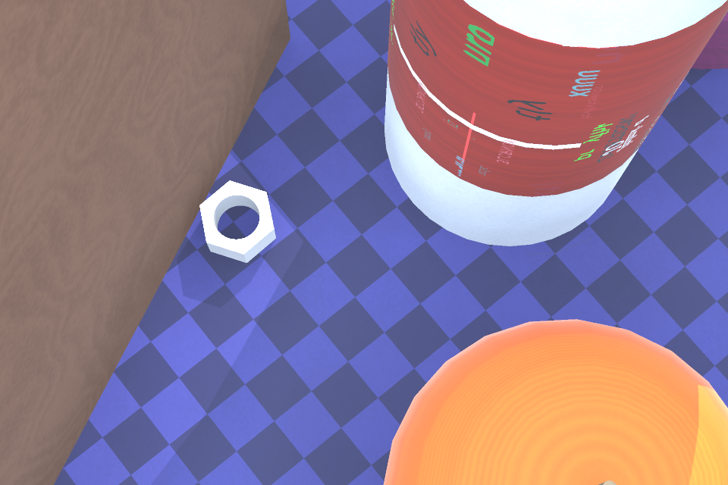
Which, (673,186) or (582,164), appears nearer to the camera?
(582,164)

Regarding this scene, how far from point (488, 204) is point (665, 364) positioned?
0.056 meters

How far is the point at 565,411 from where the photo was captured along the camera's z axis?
223 mm

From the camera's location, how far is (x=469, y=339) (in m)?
0.294

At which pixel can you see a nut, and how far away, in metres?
(230,200), 0.297 metres

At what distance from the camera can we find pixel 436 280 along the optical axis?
0.977 feet

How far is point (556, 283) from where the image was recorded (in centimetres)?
29.8

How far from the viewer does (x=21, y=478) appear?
0.259 metres

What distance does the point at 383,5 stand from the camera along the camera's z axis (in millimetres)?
317

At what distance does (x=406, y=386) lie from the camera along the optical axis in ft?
0.955

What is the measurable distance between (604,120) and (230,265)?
111 mm

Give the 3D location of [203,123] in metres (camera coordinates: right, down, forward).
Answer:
(-0.035, -0.026, 0.273)

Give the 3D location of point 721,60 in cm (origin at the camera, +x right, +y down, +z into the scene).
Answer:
(8.7, -4.4, 30.3)

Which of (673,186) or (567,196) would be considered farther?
(673,186)

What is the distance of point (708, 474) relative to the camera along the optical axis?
0.223 meters

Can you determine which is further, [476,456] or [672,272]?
[672,272]

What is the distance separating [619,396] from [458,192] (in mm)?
65

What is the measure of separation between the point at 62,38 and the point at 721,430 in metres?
0.137
